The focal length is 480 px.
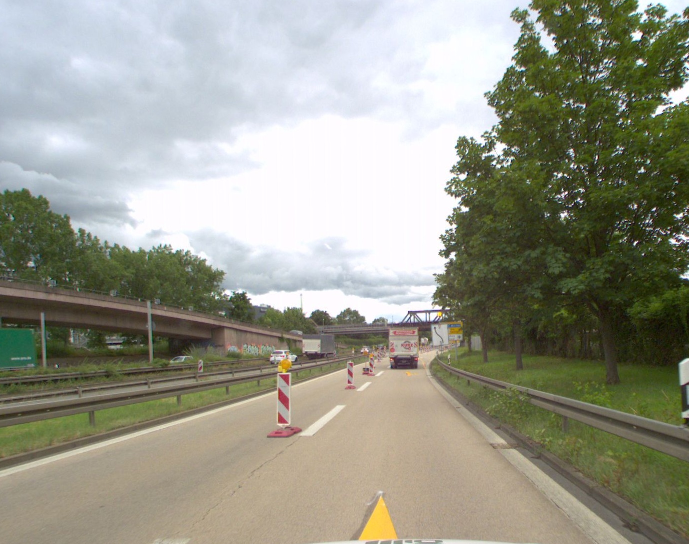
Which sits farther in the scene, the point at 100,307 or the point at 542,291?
the point at 100,307

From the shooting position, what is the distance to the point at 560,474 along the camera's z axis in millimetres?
5593

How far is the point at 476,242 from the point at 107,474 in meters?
9.28

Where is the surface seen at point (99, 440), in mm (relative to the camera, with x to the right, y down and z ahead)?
(-4760, 3297, 9704)

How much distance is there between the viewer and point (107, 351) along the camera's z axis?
6559 centimetres

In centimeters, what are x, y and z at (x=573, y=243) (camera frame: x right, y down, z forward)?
(690, -85, 1414)

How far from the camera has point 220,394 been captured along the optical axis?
17.7 m

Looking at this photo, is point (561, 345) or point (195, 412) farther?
point (561, 345)

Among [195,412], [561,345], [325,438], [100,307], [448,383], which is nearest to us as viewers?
[325,438]

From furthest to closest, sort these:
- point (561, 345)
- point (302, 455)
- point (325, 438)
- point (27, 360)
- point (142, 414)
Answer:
point (27, 360) > point (561, 345) > point (142, 414) > point (325, 438) > point (302, 455)

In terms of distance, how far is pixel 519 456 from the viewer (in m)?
6.70

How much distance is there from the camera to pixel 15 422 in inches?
333

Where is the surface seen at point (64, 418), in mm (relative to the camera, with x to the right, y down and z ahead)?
(-6300, 3344, 11393)

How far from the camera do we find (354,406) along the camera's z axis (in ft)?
48.7

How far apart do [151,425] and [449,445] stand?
738cm

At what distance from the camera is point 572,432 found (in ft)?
23.5

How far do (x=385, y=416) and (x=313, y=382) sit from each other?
52.9 feet

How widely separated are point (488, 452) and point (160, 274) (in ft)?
272

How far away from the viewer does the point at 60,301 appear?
48.4m

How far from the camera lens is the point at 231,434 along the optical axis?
9.98 meters

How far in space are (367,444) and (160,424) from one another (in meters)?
5.82

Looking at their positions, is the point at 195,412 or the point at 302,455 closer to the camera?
the point at 302,455

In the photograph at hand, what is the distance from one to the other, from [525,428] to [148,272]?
265ft
